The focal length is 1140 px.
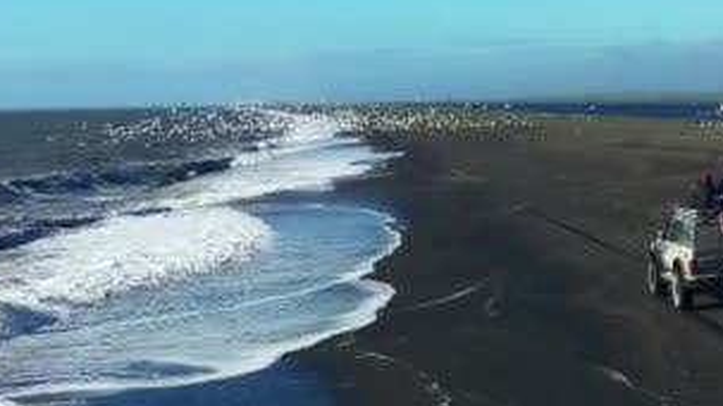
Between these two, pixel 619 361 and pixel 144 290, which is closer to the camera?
pixel 619 361

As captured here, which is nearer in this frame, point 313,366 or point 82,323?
point 313,366

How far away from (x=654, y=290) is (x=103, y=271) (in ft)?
45.9

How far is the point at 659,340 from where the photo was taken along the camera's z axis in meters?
17.6

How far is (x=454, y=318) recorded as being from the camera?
67.5 feet

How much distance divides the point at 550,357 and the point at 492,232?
53.0 feet

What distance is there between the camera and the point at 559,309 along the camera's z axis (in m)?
20.9

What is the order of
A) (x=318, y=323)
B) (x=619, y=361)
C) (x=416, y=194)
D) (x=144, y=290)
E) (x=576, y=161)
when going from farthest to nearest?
(x=576, y=161), (x=416, y=194), (x=144, y=290), (x=318, y=323), (x=619, y=361)

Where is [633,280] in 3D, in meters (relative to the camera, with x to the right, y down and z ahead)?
(5.69, 1.63, 23.47)

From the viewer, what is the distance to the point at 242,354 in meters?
18.5

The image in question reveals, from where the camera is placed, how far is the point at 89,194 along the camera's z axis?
56921mm

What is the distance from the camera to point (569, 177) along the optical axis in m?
51.1

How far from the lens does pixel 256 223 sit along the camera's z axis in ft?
126

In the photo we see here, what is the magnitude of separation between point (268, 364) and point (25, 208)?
111ft

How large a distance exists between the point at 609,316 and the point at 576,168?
37.4 metres

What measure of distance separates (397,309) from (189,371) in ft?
17.7

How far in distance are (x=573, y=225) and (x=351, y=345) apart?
16.3 m

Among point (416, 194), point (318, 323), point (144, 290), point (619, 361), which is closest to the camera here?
point (619, 361)

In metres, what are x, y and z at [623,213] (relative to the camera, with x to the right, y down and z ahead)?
(8.38, 0.35, 35.81)

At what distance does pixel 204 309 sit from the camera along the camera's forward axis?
75.4 feet

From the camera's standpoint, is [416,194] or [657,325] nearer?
[657,325]

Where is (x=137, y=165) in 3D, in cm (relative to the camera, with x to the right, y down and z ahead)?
(-1495, -249, 7819)

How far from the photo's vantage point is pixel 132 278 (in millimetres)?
27446
